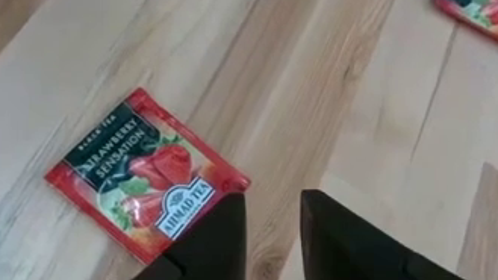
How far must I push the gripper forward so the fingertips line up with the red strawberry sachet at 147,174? 119 mm
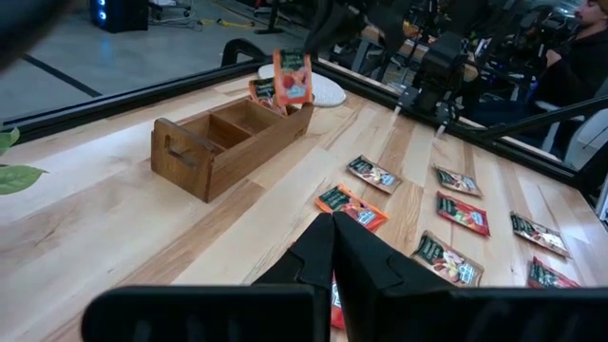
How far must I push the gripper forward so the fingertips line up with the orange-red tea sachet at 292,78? 349 mm
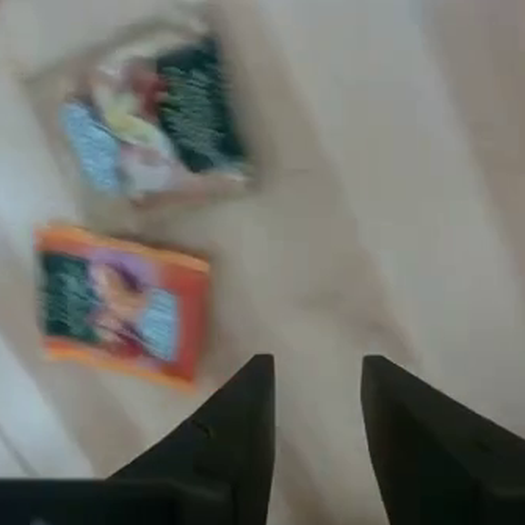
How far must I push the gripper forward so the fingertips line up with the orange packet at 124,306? 108 mm
